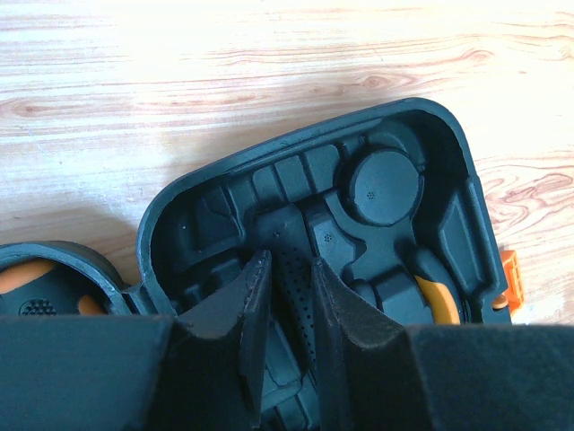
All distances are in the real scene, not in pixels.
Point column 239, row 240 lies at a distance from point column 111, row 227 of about 5cm.
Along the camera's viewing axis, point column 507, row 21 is 18cm out.
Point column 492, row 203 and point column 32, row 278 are 22cm apart.
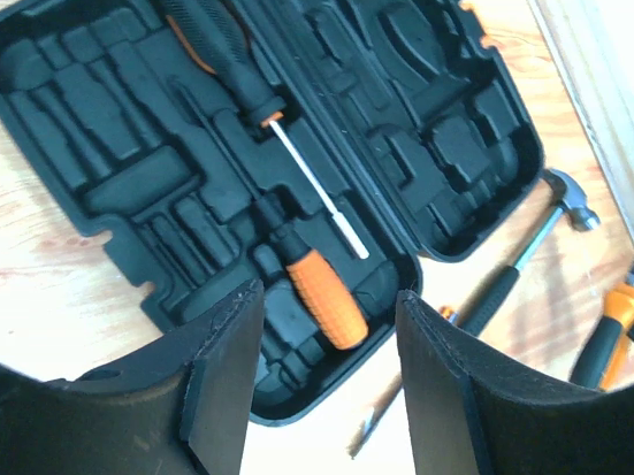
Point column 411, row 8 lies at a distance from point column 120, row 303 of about 28cm.
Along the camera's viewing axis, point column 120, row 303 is 25cm out.
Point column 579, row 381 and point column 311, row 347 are 17cm apart.
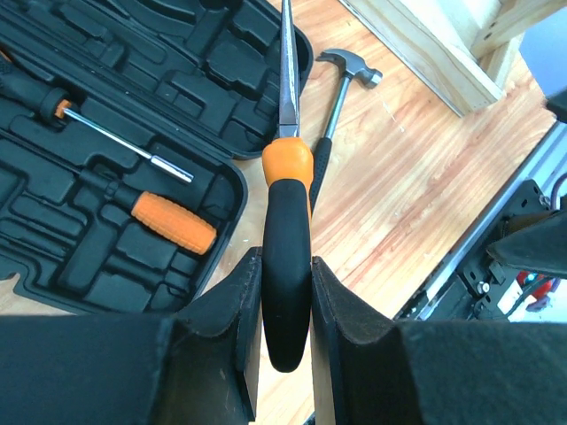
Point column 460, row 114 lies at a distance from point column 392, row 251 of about 21cm.
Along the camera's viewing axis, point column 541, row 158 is 51cm out.
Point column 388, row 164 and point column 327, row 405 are 34cm apart.
